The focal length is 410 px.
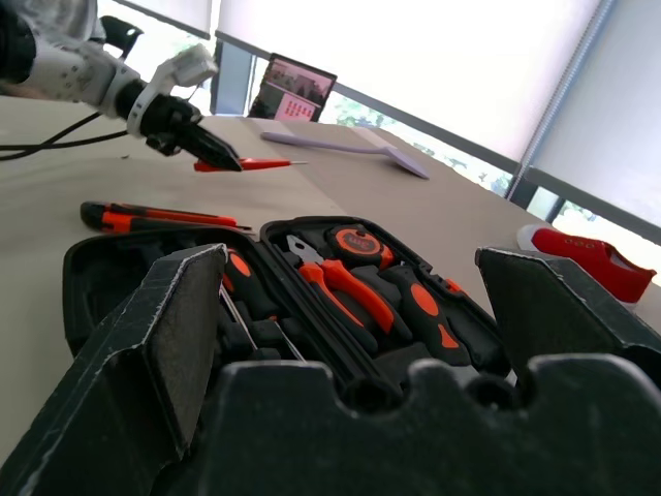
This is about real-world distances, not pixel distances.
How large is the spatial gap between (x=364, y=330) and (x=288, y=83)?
39.69 inches

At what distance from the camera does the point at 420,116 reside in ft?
3.464

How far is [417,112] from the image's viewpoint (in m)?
1.061

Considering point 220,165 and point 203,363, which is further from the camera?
point 220,165

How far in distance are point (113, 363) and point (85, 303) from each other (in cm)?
21.8

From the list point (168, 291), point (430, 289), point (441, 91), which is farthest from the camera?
point (441, 91)

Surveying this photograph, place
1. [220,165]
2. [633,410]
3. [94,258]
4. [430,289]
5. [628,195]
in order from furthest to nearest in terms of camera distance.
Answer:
1. [628,195]
2. [220,165]
3. [430,289]
4. [94,258]
5. [633,410]

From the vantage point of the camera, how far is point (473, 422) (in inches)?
1.80

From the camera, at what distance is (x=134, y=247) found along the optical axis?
12.27 inches

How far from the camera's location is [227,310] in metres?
0.280

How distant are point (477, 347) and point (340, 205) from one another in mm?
281

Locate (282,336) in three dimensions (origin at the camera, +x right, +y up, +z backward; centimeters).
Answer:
(-3.0, -6.1, -26.6)

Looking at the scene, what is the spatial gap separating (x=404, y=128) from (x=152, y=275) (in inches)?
42.95

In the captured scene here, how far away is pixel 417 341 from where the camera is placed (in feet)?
0.996

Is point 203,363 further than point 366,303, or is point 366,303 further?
point 366,303

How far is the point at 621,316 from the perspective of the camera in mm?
62

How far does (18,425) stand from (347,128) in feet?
2.638

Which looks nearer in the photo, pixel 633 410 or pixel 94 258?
pixel 633 410

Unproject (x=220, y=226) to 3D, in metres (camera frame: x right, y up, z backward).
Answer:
(-0.094, 0.015, -0.357)

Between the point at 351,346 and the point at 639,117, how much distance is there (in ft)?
2.660

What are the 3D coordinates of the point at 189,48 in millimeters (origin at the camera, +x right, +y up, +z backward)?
(-141, 198, -412)

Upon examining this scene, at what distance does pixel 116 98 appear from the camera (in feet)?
1.330

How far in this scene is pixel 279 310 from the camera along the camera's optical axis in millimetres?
288
